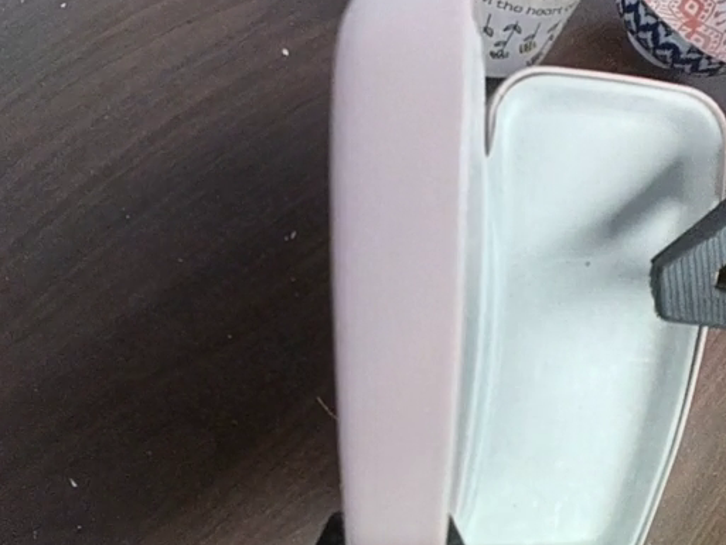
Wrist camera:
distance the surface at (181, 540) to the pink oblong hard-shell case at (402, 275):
19.7 centimeters
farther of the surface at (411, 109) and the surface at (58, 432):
The surface at (58, 432)
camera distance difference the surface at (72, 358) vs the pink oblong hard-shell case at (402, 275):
14.9 centimeters
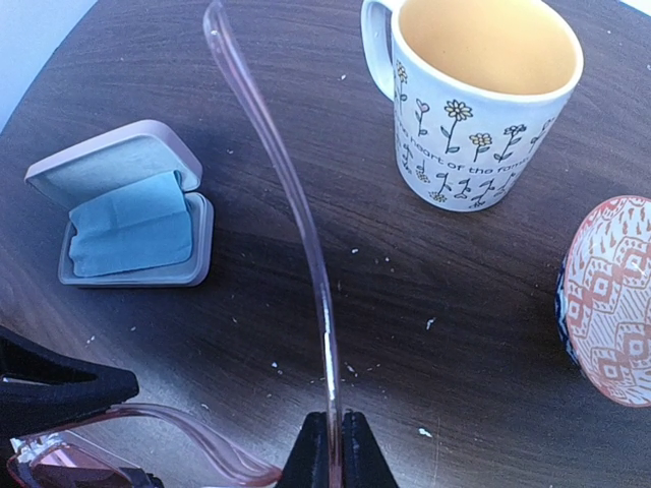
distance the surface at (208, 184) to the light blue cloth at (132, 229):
7.3 centimeters
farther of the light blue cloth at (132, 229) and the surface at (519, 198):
The light blue cloth at (132, 229)
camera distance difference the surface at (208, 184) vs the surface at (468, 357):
6.8 centimeters
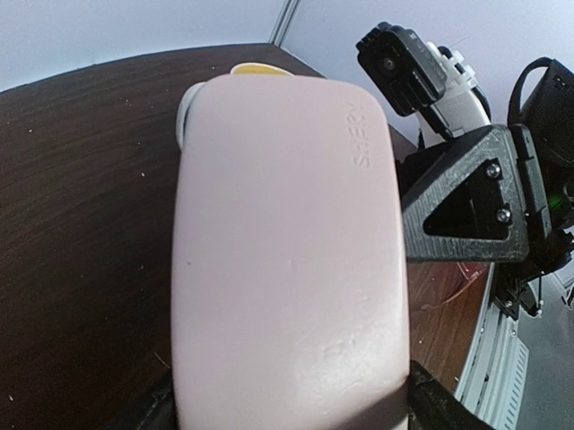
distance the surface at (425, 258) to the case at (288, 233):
5.7 centimeters
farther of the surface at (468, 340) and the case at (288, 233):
The surface at (468, 340)
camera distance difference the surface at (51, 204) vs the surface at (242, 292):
15.6 centimeters
